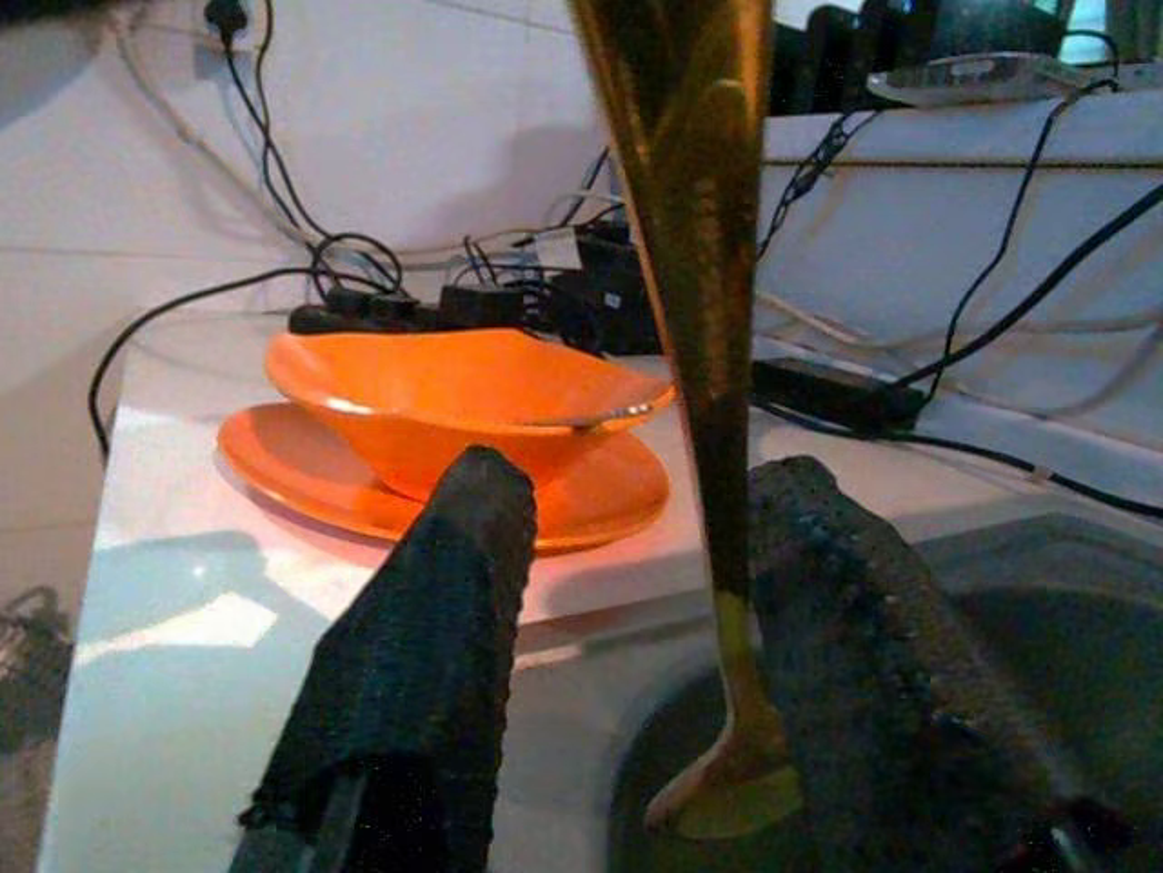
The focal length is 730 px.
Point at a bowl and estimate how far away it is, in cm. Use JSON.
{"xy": [446, 395], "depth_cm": 42.4}
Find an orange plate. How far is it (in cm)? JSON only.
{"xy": [615, 490], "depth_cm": 35.8}
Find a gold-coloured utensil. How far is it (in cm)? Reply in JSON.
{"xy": [676, 140], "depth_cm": 5.8}
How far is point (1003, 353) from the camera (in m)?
0.486
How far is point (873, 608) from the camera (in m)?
0.069
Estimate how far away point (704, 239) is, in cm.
6.3
